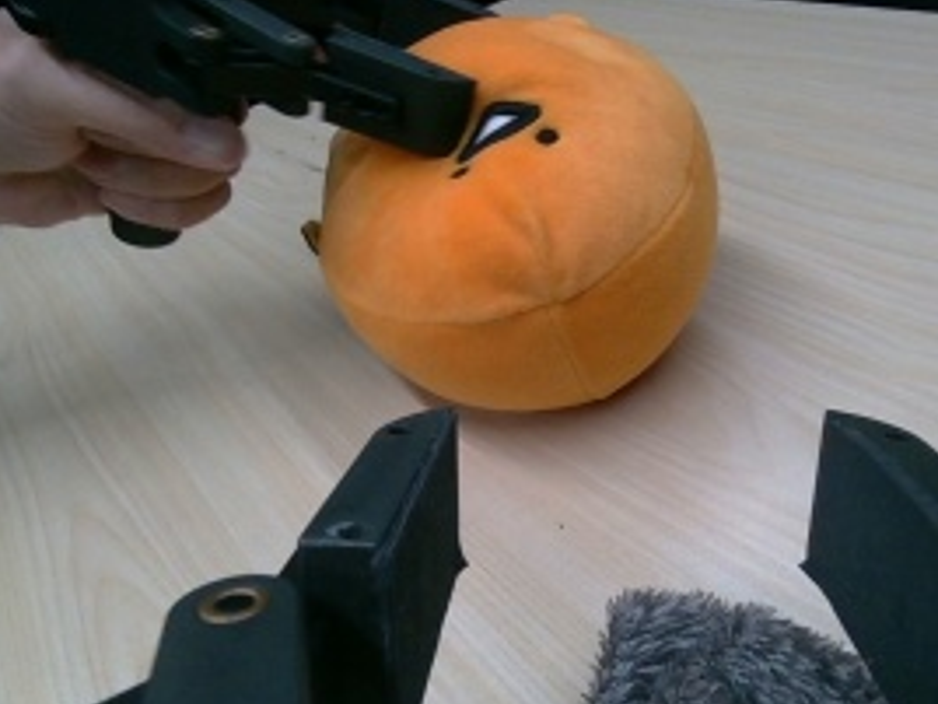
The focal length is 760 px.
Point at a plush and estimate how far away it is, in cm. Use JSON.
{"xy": [516, 253], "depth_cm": 19.9}
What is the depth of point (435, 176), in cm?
20.9
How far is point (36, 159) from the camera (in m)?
0.233
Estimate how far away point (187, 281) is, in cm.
38.2
